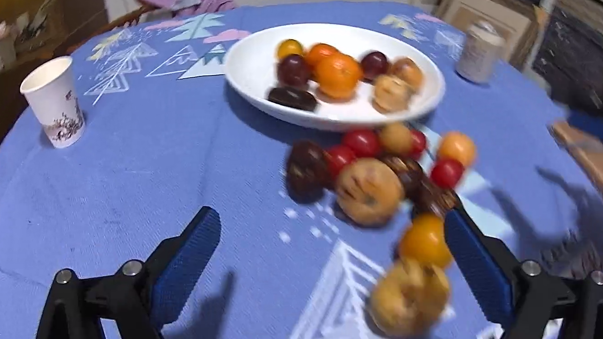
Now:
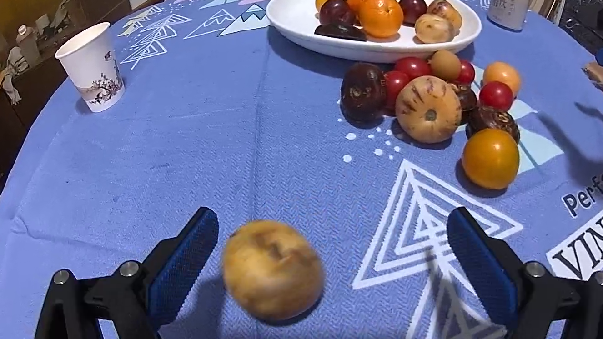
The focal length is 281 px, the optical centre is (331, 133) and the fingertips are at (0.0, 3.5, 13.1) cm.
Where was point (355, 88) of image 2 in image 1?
[296, 167]
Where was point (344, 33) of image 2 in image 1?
[294, 100]
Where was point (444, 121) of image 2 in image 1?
[381, 207]
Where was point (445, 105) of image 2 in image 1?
[383, 192]
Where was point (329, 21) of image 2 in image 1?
[283, 81]
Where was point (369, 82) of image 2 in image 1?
[311, 162]
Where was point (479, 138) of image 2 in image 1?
[418, 223]
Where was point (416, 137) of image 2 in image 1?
[354, 219]
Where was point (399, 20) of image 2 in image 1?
[358, 81]
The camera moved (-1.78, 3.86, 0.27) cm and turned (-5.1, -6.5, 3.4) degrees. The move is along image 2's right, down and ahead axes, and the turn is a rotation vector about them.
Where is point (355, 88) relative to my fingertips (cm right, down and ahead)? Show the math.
In image 1: (296, 167)
Lens distortion: small
With the camera's turn undone = (296, 167) rotated by (5.1, 6.5, -3.4) degrees = (329, 143)
Parallax in y = 143 − 88 = 55 px
Pixels from centre = 143 − 133 = 10 px
Depth = (focal length × move down − pixels from centre × move ahead) / parallax = (281 × 3.86 − 10 × 0.27) / 55 = (1084.66 − 2.7) / 55 = 1081.96 / 55 = 19.7 cm
Right of the camera = (x − centre x) × depth / focal length = (355 − 331) × 19.7 / 281 = 1.7 cm
Down from the camera = (y − centre y) × depth / focal length = (88 − 133) × 19.7 / 281 = -3.2 cm
Offset = (right, down, depth) − fingertips = (1.7, -3.2, 19.7) − (0.0, 3.5, 13.1) = (1.7, -6.7, 6.6) cm
Between the fingers? no
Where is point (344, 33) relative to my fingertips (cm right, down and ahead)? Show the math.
In image 1: (294, 100)
Lens distortion: too large to triangulate
Estimated depth ≈ 23.0 cm
Right of the camera ≈ 1.1 cm
Down from the camera ≈ -8.5 cm
Offset = (right, down, depth) − fingertips = (1.1, -8.5, 23.0) − (0.0, 3.5, 13.1) = (1.1, -12.0, 9.9) cm
Between the fingers? no
